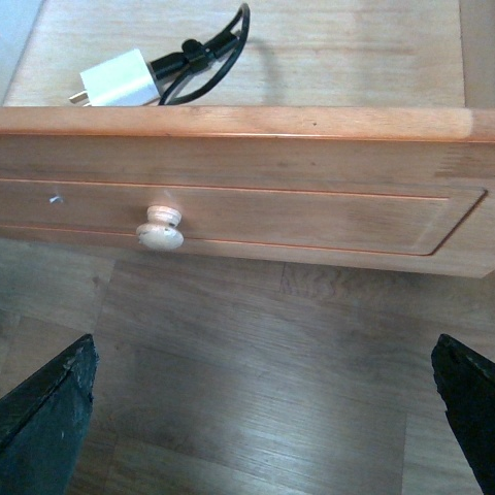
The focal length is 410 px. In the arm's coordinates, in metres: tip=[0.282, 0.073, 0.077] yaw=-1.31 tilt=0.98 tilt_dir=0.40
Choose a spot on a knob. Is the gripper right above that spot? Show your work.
Knob: at (161, 228)
Where the gripper would land: (296, 423)
Gap right in the image ≈ -0.054 m
Gap up in the image ≈ 0.076 m
Image right, in the arm's axes = (cos(yaw), sin(yaw)) = (cos(-1.31), sin(-1.31)) = (0.258, -0.966)
Image up, in the arm's axes = (-sin(yaw), cos(yaw)) = (0.966, 0.258)
Move = gap right × image right + gap up × image up = -0.054 × (0.258, -0.966) + 0.076 × (0.966, 0.258) = (0.059, 0.072) m
Target = tip + move = (0.282, 0.073) + (0.059, 0.072) = (0.341, 0.145) m
Length of the move = √(0.059² + 0.072²) = 0.093 m
Lined up (within 0.02 m)? 0.093 ≥ 0.02, so no
